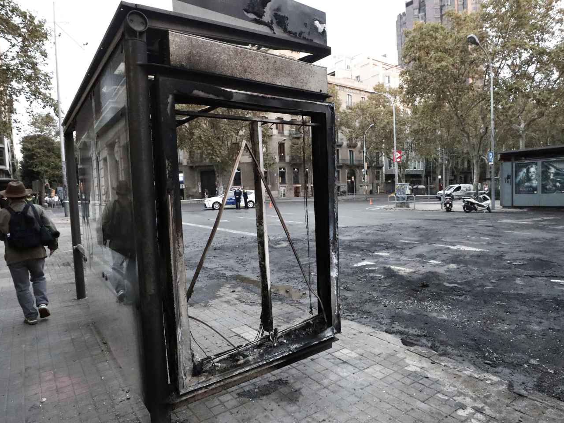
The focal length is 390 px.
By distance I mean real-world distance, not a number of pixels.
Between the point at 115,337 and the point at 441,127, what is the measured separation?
117 feet

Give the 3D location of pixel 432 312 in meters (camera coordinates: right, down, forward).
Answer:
(1.81, 1.21, 4.62)

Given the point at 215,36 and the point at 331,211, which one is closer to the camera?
the point at 215,36

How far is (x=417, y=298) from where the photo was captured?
205 inches

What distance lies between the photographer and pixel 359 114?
151 feet

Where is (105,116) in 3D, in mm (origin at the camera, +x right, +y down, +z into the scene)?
(-1264, -682, 2845)

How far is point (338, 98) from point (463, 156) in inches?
692

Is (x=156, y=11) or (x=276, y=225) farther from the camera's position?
(x=276, y=225)

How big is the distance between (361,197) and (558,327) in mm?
40139

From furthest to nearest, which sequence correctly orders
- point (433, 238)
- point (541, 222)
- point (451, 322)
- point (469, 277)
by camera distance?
point (541, 222)
point (433, 238)
point (469, 277)
point (451, 322)

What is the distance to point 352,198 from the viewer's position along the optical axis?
134 feet

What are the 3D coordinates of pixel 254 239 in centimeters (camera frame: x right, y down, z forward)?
(-82, 82, 1172)

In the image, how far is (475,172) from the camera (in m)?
26.0

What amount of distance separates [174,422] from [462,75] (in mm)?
24418

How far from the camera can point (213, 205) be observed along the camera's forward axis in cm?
2697

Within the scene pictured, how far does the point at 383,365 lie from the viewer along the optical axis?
3292 mm

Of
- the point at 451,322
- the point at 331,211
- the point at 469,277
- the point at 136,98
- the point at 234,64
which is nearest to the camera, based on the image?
the point at 136,98

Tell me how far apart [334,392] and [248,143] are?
2073mm

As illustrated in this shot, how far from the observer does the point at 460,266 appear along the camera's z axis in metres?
6.83

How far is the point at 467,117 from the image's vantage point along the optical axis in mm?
27030

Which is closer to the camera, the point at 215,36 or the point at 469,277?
the point at 215,36

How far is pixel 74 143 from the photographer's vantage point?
5354mm

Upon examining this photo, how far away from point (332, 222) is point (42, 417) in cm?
253
